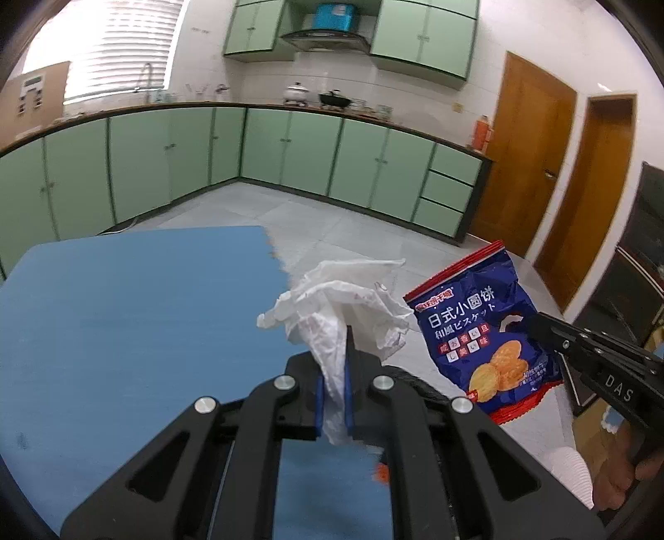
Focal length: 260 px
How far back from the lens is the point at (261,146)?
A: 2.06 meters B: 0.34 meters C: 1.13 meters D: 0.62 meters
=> A: 2.06 meters
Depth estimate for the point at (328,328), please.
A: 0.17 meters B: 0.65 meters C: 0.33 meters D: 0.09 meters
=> D: 0.09 meters
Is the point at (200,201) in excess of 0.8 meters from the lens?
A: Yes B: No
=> A: Yes
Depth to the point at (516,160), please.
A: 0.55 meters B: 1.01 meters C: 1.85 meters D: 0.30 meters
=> C: 1.85 meters
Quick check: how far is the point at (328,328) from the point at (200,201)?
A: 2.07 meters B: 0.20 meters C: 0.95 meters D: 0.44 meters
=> A: 2.07 meters
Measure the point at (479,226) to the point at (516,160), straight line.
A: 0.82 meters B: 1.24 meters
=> A: 0.82 meters
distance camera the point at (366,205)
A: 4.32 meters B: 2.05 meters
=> B: 2.05 meters
